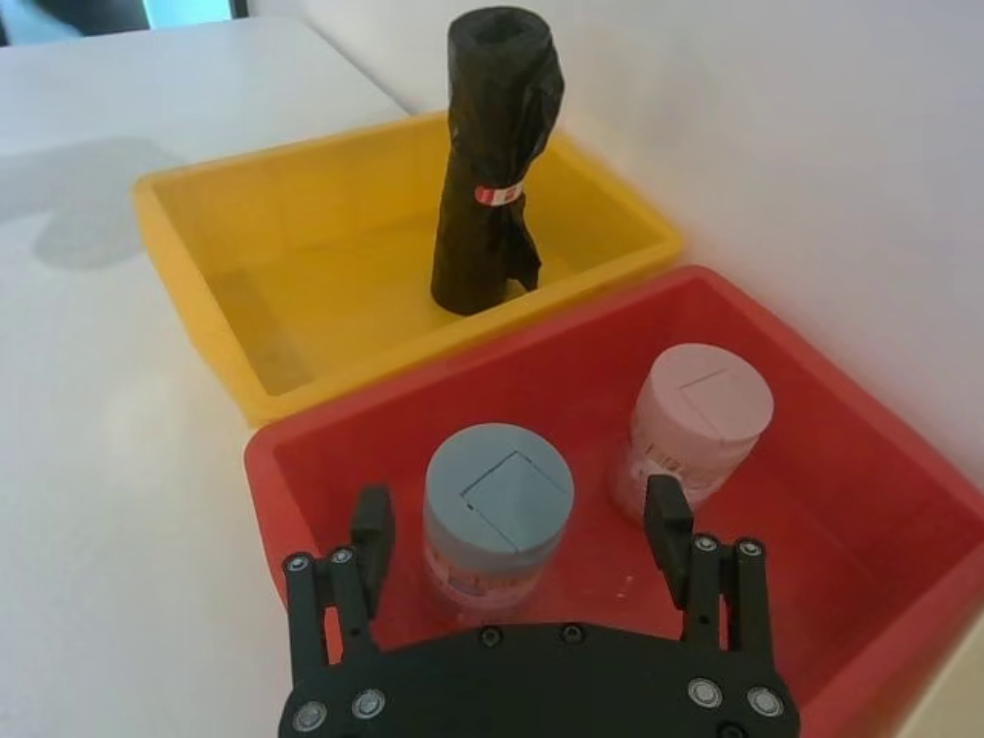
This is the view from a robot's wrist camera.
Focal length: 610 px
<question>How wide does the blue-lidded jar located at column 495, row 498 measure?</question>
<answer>roughly 4.6 cm</answer>
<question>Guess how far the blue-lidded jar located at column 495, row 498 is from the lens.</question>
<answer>roughly 19.3 cm</answer>
